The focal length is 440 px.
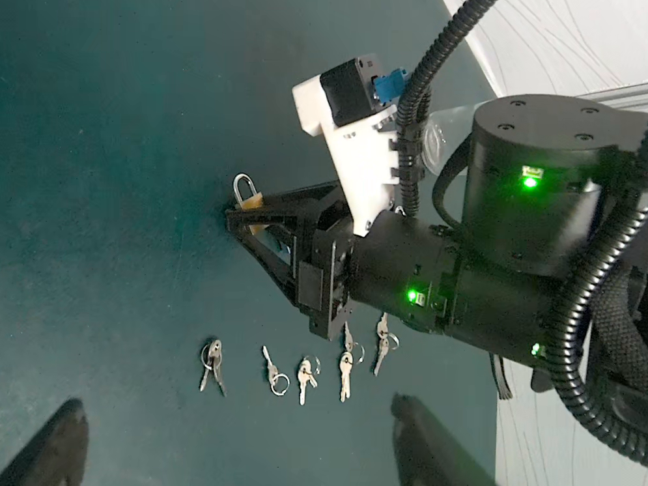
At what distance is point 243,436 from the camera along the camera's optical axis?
342 mm

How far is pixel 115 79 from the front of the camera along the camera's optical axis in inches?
9.55

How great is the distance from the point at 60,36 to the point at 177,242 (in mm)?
139

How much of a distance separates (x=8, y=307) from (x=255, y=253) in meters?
0.153

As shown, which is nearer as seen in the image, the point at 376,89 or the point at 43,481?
the point at 43,481

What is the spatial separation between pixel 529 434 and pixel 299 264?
71.6 centimetres

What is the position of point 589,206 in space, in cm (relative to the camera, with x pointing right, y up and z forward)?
(10.5, 1.6, 20.4)

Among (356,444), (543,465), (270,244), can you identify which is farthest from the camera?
(543,465)

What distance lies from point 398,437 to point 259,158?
271 millimetres

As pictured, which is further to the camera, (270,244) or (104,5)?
(270,244)

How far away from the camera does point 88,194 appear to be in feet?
0.763

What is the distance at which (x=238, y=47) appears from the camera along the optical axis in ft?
1.084

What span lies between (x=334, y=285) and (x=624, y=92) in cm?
86.9

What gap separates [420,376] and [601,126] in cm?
43.6

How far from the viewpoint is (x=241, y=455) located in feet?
1.118

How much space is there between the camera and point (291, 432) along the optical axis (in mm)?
388

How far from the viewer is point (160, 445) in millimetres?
280

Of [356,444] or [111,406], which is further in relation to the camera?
[356,444]

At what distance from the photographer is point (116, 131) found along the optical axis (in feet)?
0.804

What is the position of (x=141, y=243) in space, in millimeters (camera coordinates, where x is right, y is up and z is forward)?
(-116, 0, 263)

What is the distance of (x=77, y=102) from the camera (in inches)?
8.81

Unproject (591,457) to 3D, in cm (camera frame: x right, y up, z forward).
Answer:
(37.9, -28.5, 79.1)

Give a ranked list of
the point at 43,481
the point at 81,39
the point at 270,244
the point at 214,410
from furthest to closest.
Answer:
the point at 270,244
the point at 214,410
the point at 81,39
the point at 43,481
